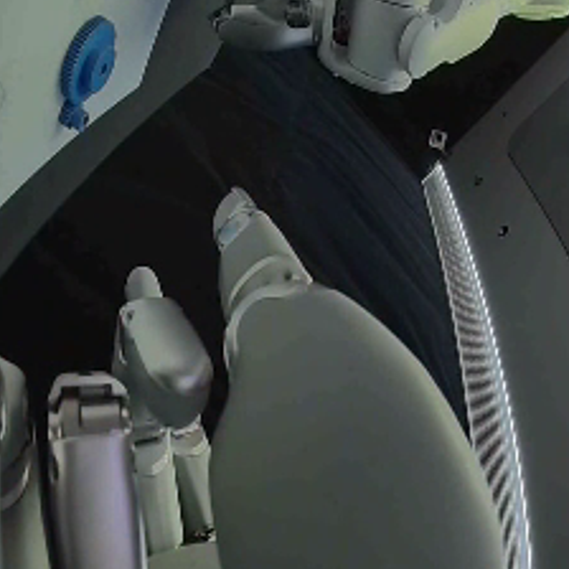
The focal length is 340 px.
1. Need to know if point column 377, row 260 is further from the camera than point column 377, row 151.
No.
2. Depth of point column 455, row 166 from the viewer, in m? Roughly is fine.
3.0 m.
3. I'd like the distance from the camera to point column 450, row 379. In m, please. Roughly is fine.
1.9 m.
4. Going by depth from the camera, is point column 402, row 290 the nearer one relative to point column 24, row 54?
No.
